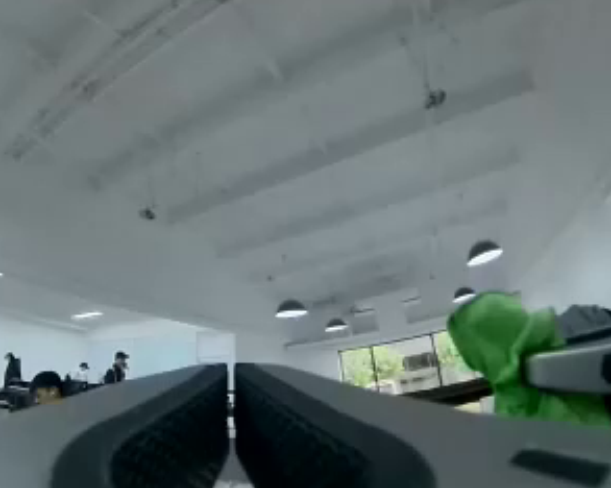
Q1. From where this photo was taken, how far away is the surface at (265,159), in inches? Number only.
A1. 145.0

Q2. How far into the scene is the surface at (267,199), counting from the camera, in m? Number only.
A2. 4.376

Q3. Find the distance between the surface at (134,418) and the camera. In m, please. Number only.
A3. 0.065

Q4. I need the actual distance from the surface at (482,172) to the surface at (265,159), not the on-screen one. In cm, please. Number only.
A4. 312.8

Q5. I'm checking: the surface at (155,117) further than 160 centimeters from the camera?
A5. yes

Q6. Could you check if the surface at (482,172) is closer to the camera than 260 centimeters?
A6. no

